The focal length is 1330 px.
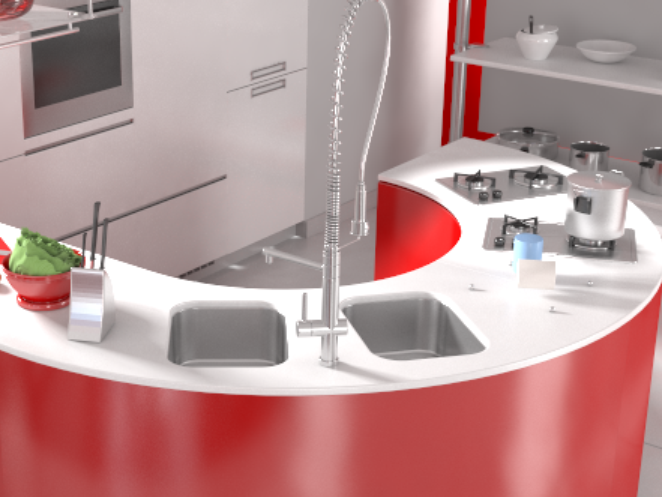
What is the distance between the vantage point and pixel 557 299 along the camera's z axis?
3.72m

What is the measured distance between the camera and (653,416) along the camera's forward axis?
4.98 m

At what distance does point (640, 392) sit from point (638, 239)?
53 centimetres

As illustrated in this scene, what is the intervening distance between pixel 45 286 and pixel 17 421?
0.36 metres

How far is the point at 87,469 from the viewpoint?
3345 millimetres

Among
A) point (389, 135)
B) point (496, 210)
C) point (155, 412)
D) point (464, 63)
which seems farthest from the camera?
point (389, 135)

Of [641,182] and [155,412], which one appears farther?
[641,182]

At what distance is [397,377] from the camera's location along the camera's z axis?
3.25 metres

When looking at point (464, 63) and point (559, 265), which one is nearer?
point (559, 265)

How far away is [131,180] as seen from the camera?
5.47 metres

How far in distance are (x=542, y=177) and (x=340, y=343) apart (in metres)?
1.51

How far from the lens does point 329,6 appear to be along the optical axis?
6361mm

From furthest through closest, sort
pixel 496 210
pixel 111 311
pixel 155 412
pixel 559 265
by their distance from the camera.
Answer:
pixel 496 210 > pixel 559 265 > pixel 111 311 > pixel 155 412

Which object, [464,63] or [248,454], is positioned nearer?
[248,454]

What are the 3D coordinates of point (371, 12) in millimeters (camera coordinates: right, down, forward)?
(200, -1178, 6675)

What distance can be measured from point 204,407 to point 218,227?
289 centimetres

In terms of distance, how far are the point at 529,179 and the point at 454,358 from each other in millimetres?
1454

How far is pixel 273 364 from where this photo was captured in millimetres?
3702

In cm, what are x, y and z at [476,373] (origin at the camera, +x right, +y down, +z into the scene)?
(35, 30, 329)

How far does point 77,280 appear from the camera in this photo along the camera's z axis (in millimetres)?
3373

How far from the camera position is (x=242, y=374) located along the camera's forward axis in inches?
127

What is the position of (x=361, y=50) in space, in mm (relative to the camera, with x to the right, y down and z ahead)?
(148, -991, 6671)

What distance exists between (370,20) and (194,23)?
1358 millimetres
